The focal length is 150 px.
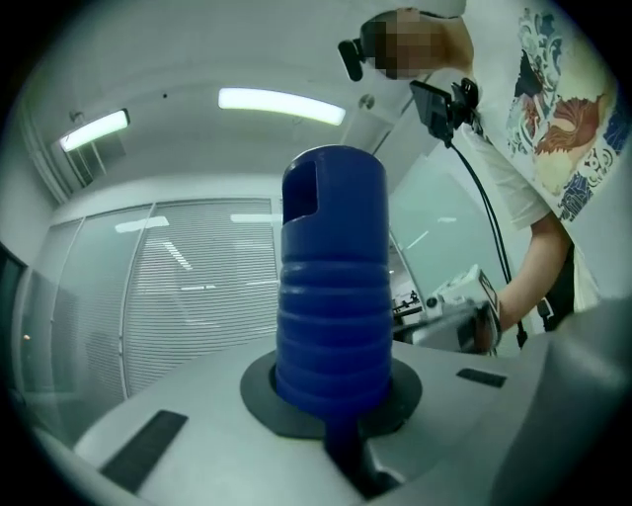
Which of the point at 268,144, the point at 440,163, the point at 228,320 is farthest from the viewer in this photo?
the point at 268,144

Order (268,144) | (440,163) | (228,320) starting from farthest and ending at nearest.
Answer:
(268,144)
(440,163)
(228,320)

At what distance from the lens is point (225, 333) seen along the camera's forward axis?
2.829 ft

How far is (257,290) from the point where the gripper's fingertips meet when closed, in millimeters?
1089

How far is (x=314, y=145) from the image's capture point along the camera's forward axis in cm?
237.6

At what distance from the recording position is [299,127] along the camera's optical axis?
1.98 m

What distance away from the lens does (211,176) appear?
142.8cm

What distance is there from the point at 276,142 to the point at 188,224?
6.513 ft

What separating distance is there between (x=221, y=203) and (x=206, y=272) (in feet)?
2.46

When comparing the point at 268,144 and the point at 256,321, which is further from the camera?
the point at 268,144

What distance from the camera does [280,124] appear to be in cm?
183.8

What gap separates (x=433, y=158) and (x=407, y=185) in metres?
0.47

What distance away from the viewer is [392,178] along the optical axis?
2.35 m

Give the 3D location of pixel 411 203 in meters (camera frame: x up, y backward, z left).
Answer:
(0.672, -1.676, -1.183)

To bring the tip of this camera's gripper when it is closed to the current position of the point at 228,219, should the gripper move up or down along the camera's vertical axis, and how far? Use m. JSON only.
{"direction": "up", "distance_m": 0.391}

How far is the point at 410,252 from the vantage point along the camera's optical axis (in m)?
1.71

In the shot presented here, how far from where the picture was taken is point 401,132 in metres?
2.02

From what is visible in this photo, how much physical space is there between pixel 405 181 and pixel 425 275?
124.7cm

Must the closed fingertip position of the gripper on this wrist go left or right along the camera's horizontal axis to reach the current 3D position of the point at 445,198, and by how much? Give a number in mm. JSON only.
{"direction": "right", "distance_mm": 1385}

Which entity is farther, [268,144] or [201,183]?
[268,144]

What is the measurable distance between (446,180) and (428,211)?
1.392ft

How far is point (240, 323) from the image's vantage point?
92.3 cm

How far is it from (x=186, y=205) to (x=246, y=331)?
1374 millimetres

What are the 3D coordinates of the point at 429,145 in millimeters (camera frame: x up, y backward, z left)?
(1669, -1652, -1673)

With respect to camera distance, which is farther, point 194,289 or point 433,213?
point 433,213

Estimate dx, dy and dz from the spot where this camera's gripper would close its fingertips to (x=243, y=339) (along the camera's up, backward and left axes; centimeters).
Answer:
(-52.1, -76.8, 52.2)

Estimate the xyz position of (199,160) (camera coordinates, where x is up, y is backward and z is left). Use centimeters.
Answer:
(127.6, -148.8, 159.4)
